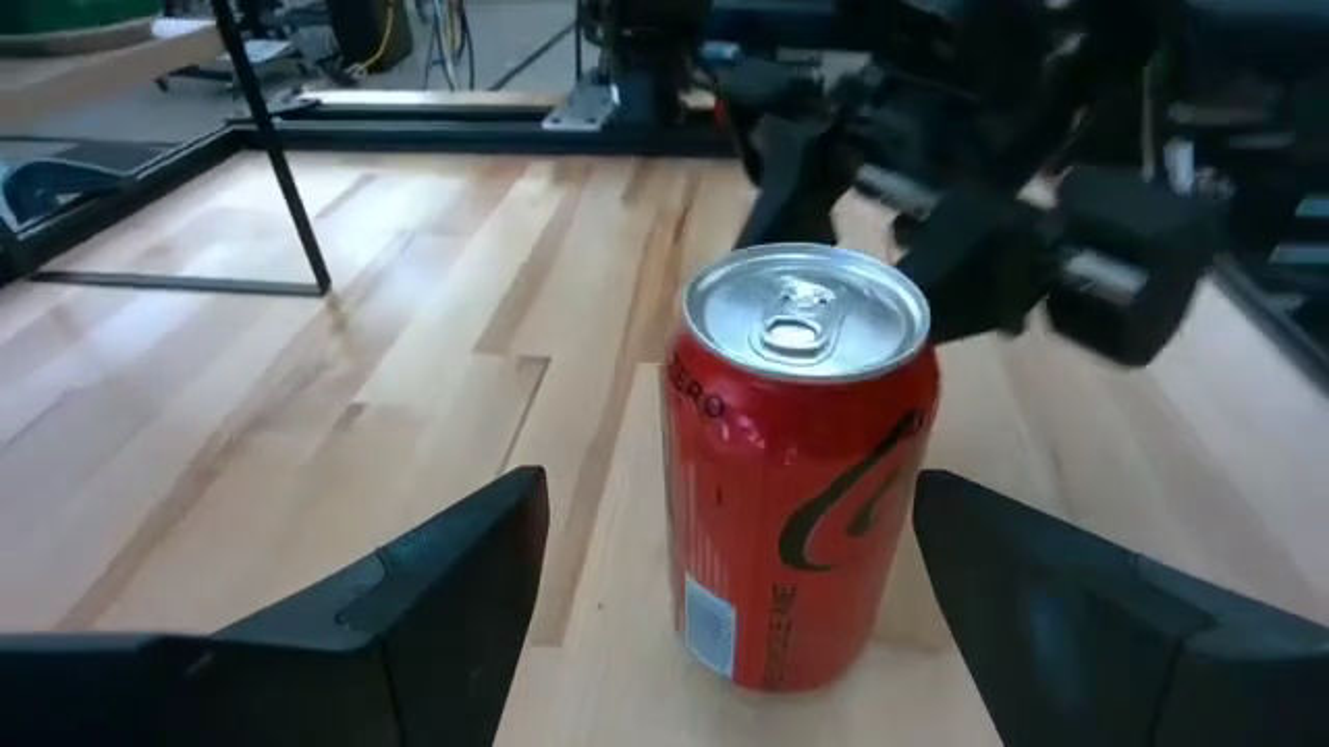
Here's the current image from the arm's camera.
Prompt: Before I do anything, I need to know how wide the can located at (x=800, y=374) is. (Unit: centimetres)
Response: About 5.8 cm.

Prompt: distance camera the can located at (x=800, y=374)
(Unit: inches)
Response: About 5.1 in from the camera.

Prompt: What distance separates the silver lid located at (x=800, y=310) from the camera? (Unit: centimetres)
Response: It's about 14.3 cm away.

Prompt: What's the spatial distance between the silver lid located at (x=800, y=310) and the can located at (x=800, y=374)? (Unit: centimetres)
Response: Around 2.0 cm.

